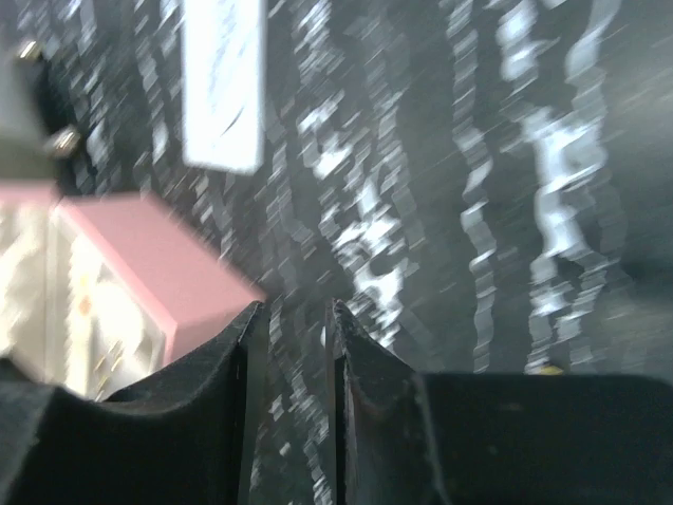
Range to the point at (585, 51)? approx. 18.7cm
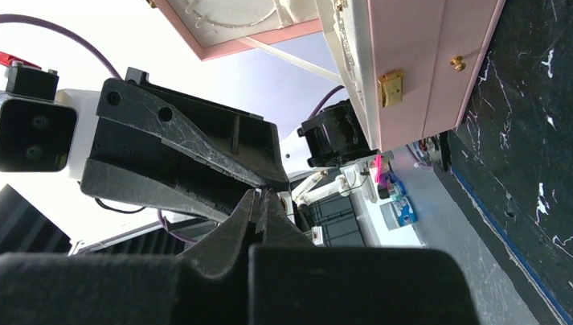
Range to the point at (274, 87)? approx. 78.4cm
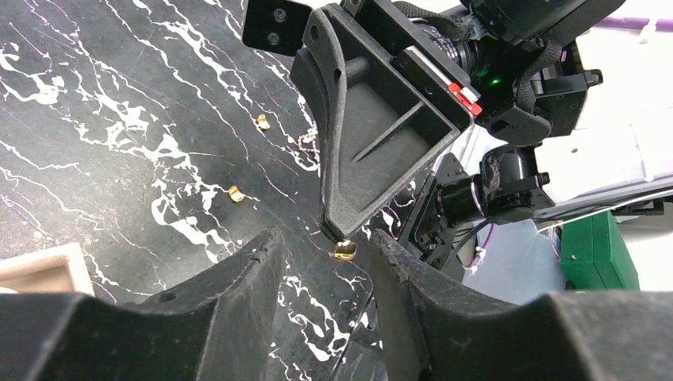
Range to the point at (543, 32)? approx. 20.4cm
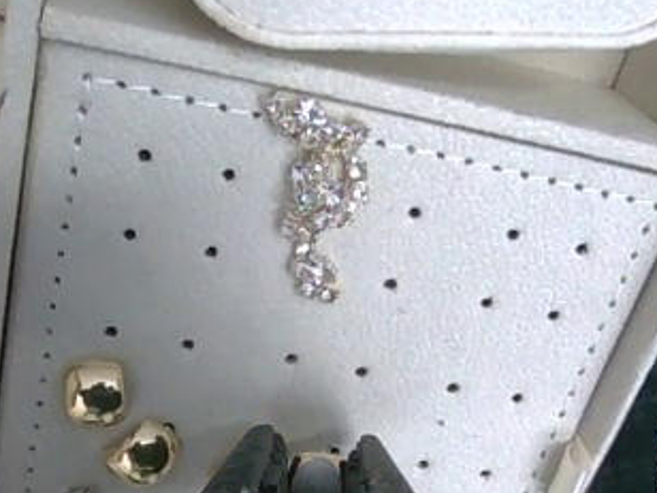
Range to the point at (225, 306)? approx. 14.0cm
